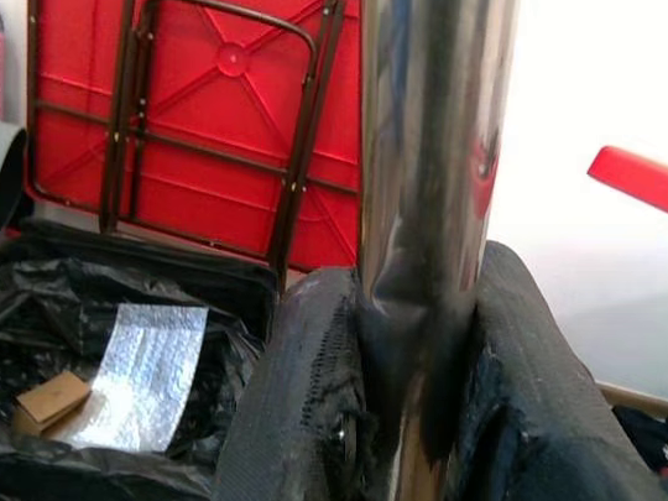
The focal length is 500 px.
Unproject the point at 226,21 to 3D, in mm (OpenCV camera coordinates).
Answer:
(-221, -472, 1022)

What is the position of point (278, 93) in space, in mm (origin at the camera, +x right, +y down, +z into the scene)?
(-118, -338, 1071)

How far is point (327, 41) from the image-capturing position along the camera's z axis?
3.277 ft

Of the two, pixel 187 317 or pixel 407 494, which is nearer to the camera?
pixel 407 494

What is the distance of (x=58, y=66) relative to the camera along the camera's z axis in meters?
1.097

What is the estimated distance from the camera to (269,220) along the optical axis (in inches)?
46.74

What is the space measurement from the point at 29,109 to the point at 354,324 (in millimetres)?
1301

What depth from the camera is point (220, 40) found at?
103.8 cm

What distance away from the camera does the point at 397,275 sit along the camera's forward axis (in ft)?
0.214

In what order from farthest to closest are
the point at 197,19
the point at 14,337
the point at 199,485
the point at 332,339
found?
the point at 197,19
the point at 14,337
the point at 199,485
the point at 332,339

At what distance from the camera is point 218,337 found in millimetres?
826

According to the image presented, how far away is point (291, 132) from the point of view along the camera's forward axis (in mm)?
1101

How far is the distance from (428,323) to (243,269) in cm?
88.7

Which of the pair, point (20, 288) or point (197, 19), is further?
point (197, 19)

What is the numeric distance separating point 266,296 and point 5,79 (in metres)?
0.844

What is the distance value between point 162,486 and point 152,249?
16.67 inches

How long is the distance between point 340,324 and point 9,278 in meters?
0.935

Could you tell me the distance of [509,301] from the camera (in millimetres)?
71

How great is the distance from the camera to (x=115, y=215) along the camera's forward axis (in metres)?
1.165

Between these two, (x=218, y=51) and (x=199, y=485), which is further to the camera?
(x=218, y=51)

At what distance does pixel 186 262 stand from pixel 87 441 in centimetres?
32.1

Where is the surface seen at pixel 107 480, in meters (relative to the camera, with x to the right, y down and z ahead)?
(-0.283, 0.286, 0.644)

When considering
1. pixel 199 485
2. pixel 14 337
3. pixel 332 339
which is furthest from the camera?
pixel 14 337
